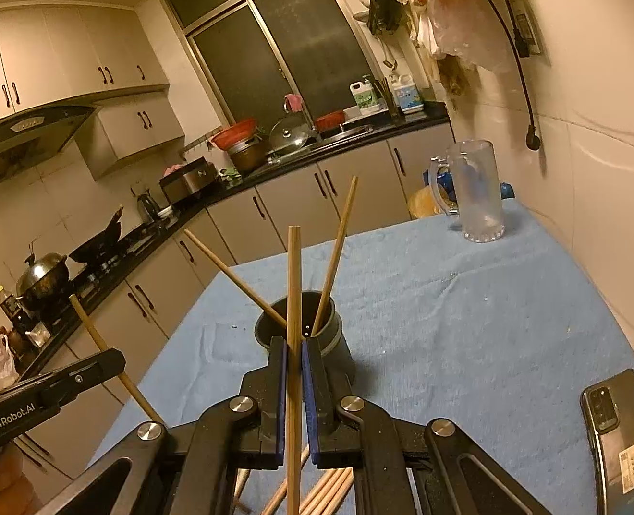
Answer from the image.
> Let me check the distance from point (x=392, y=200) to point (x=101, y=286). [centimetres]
140.2 cm
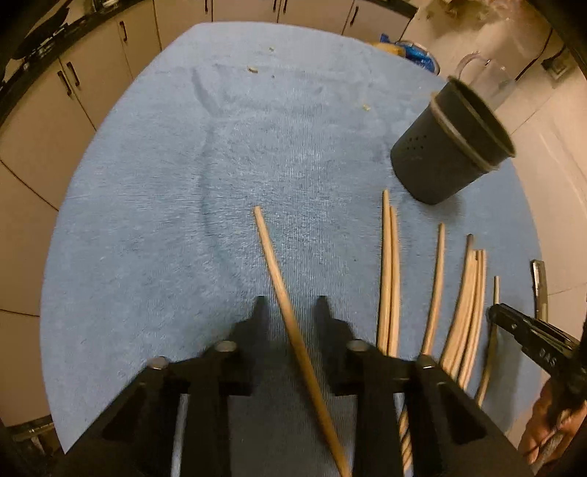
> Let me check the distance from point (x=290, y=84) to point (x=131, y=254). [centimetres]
22.3 cm
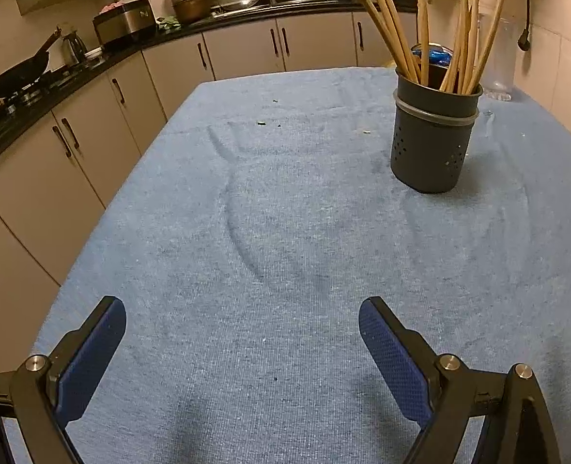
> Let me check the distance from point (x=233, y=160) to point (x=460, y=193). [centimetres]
24.5 cm
